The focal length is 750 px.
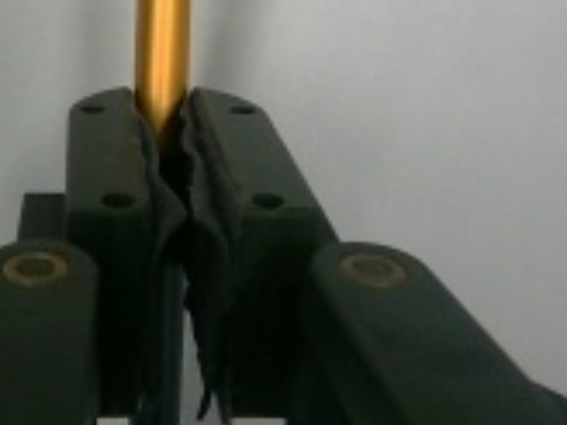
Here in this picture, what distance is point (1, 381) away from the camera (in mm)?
58

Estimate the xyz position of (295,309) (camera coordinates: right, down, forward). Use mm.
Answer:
(1, 11, 85)

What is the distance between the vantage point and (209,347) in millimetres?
88

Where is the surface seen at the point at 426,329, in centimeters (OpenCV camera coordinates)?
(1.2, 1.0, 7.2)

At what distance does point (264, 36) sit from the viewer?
0.416 ft

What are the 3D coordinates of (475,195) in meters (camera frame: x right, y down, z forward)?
(0.031, -0.003, 0.136)

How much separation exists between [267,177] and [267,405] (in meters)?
0.026

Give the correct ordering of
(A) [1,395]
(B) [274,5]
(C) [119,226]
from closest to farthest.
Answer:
1. (A) [1,395]
2. (C) [119,226]
3. (B) [274,5]

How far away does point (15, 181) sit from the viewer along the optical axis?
122 mm

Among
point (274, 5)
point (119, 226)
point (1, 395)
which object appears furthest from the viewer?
point (274, 5)

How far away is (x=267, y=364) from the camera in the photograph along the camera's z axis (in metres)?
0.087

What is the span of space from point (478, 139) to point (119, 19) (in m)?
0.063

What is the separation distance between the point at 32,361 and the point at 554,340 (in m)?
0.103

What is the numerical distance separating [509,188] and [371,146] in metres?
0.024

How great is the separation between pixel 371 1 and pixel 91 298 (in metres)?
0.080

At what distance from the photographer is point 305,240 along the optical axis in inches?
3.27

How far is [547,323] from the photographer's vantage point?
0.459 ft

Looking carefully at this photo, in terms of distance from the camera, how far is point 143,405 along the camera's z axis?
0.318 ft

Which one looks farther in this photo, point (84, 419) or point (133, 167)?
point (133, 167)

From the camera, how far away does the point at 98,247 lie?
0.080m

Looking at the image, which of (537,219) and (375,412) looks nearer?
(375,412)

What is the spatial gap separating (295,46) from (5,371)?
0.275ft
